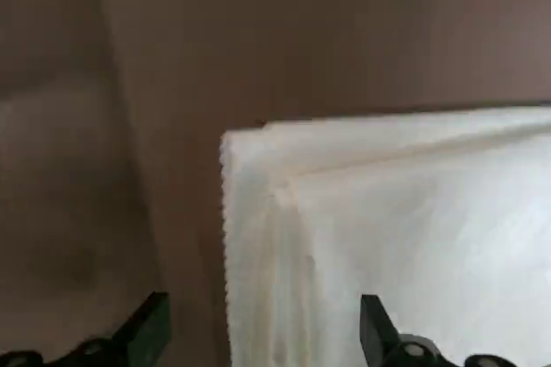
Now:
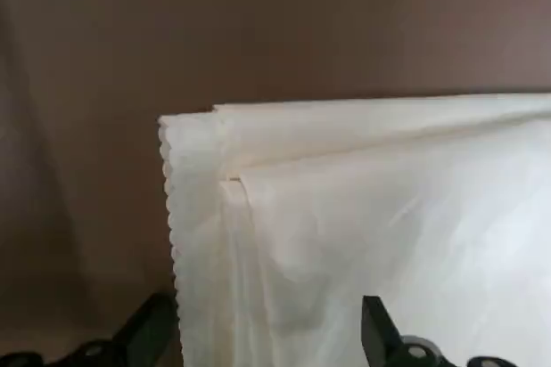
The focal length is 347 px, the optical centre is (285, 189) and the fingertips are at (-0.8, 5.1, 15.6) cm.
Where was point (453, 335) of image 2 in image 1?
[455, 323]
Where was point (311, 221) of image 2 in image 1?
[342, 223]
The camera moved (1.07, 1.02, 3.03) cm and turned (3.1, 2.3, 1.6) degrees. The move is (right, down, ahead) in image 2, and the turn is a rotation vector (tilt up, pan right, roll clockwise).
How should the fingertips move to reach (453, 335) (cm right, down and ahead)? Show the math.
In image 1: (455, 323)
Lens distortion: small
Without the rotation = (455, 323) rotated by (-3.1, -2.3, -1.6) degrees = (445, 338)
Shift in x = 445 − 453 = -8 px, too small to triangulate
Estimated depth ≈ 22.0 cm
Right of the camera ≈ 10.8 cm
Down from the camera ≈ 9.4 cm
Offset = (right, down, depth) − fingertips = (10.8, 9.4, 22.0) − (-0.8, 5.1, 15.6) = (11.6, 4.3, 6.4) cm
If I closed now, would that point be between the fingertips? no
